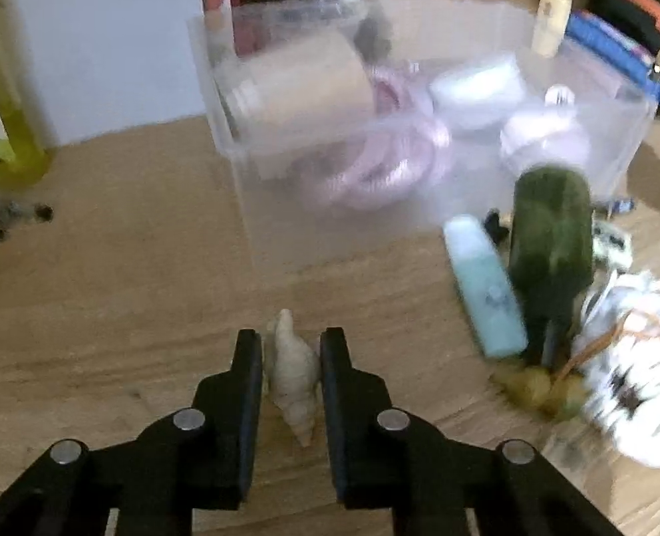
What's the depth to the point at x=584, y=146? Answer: about 190 millimetres
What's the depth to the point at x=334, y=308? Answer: about 174 millimetres
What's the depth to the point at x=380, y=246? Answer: about 197 millimetres
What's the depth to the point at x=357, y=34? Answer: about 257 millimetres
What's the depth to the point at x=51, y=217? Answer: about 195 millimetres
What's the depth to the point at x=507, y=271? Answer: about 178 millimetres
